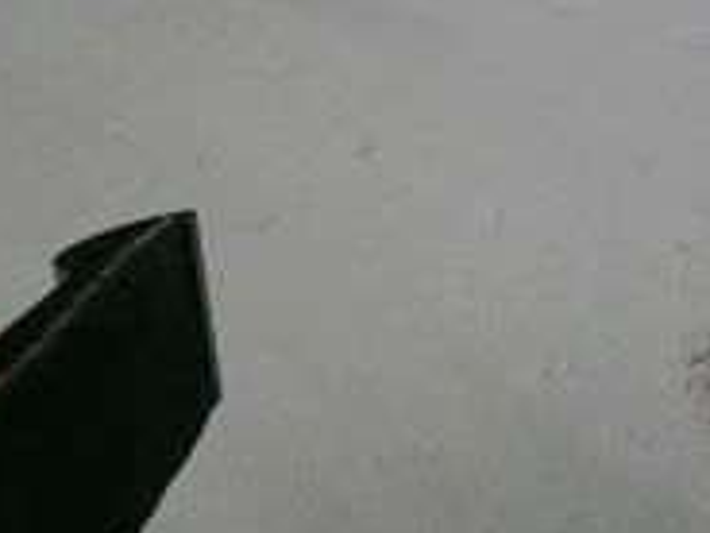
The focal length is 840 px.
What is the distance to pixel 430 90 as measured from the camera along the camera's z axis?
0.226m

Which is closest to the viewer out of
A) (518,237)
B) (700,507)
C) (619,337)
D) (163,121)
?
(700,507)

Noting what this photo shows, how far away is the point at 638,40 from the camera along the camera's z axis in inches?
8.70

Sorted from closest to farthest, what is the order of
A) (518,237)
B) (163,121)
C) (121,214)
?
1. (518,237)
2. (121,214)
3. (163,121)

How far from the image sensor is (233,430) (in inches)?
6.87

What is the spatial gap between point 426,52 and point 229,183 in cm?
6.7

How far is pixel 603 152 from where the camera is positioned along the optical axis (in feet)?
0.650

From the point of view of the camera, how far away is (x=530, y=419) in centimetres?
16.0

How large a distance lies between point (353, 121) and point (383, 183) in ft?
0.085

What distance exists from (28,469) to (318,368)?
113mm

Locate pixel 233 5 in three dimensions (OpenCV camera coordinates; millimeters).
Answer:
(-37, -82, 271)

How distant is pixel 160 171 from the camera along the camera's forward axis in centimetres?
22.9

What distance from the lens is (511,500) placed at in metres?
0.151

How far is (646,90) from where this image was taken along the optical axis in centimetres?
20.8

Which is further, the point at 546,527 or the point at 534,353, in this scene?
the point at 534,353

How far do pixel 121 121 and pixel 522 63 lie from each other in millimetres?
112

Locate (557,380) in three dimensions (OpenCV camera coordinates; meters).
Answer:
(0.040, 0.023, 0.164)

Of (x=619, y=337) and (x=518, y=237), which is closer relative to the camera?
(x=619, y=337)

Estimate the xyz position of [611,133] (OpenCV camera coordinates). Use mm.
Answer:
(64, -33, 202)

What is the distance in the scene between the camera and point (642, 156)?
0.195 metres

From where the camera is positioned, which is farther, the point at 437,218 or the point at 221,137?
the point at 221,137

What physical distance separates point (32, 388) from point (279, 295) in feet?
0.411

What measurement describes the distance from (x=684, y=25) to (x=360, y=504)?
157mm
